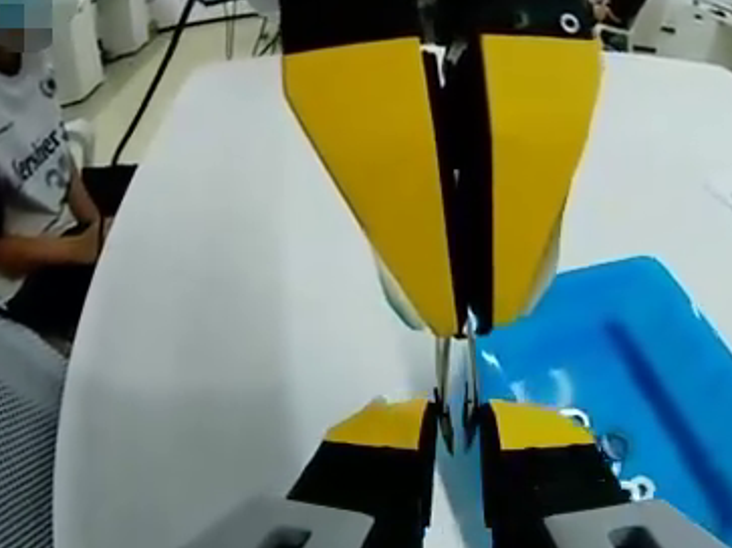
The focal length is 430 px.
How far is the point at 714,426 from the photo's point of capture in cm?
15.3

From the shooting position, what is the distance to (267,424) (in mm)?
207

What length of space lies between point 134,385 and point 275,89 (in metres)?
0.411

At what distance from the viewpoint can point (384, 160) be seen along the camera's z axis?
0.195 feet

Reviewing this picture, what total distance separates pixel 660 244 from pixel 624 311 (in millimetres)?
108

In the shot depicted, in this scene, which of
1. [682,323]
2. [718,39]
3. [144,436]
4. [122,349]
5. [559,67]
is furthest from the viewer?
[718,39]

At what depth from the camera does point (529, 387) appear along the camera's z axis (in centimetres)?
20.8

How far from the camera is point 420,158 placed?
2.33 inches

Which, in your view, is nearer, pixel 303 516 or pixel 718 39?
pixel 303 516

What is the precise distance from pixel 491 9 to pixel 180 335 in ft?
0.811

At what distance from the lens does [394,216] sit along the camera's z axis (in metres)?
0.062

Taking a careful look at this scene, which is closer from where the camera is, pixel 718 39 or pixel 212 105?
pixel 212 105

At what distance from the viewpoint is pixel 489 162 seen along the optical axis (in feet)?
0.199

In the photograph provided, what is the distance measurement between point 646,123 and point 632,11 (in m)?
1.913

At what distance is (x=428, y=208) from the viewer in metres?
0.062

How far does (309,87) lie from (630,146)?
0.456 m

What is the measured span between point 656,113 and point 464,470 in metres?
0.537

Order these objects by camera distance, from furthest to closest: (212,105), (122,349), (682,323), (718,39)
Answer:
(718,39)
(212,105)
(122,349)
(682,323)

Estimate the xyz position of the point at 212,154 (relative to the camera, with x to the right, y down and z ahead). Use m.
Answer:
(-0.156, -0.111, 0.394)

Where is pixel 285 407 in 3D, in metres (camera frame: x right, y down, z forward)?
(-0.044, 0.070, 0.213)

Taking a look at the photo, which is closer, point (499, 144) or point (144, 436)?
point (499, 144)

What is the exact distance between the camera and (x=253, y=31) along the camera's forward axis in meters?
3.172

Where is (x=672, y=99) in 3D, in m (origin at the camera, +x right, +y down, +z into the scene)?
(0.464, -0.262, 0.491)
